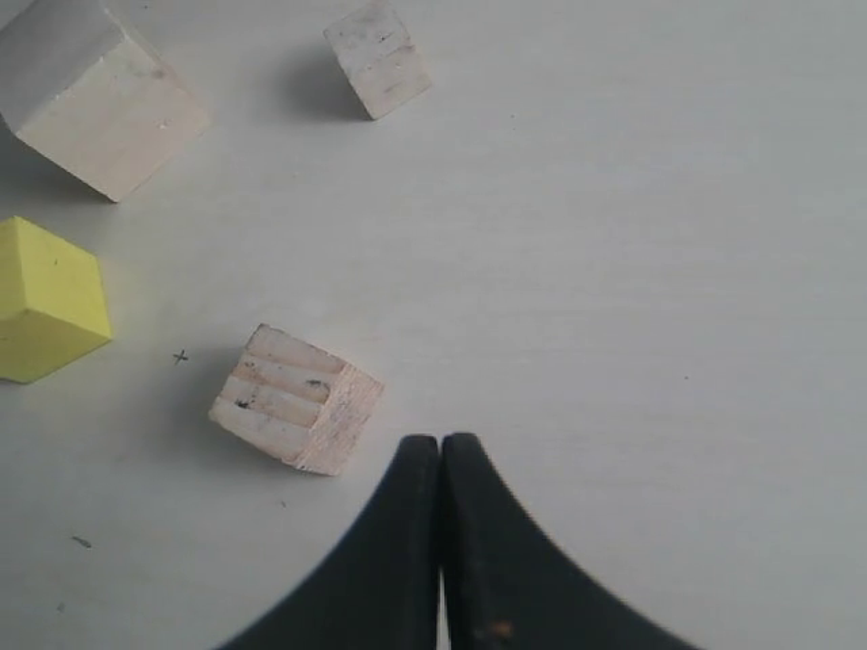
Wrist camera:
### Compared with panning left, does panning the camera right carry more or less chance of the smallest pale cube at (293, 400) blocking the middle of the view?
Less.

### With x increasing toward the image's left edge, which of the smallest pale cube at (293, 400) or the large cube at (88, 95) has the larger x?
The large cube.

